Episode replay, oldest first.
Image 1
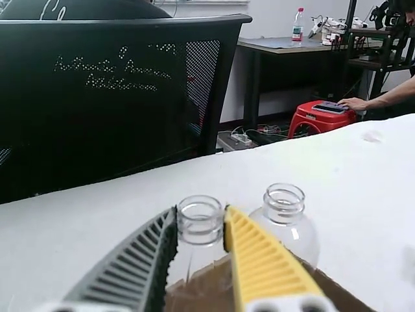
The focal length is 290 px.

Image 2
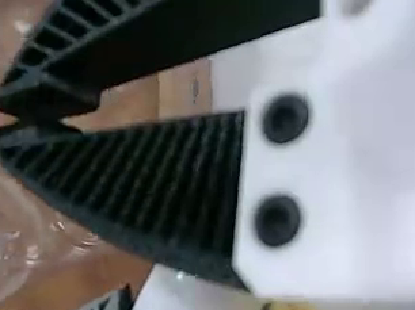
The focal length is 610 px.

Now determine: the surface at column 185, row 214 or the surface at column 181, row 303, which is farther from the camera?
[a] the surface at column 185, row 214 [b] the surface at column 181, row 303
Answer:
b
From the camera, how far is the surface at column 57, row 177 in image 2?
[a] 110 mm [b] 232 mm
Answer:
a
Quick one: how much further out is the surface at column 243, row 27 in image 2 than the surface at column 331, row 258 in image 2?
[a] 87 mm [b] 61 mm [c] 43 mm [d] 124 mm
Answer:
c
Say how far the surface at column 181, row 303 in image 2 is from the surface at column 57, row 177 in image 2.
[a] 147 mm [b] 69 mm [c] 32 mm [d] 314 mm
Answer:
c
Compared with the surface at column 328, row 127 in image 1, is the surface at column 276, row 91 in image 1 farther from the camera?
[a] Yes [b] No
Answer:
a
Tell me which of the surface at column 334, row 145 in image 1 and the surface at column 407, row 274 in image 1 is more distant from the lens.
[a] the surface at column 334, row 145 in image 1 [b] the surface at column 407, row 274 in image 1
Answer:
a
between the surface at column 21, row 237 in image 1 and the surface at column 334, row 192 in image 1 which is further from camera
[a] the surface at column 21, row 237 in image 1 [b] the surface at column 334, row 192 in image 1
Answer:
b
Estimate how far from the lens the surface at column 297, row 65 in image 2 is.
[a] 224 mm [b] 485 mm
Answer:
a
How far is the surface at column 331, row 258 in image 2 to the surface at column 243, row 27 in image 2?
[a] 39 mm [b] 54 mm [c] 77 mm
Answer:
b
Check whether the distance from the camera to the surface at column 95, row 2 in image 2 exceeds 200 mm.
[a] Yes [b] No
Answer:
b
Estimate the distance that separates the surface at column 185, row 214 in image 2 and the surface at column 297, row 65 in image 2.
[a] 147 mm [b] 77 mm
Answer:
a
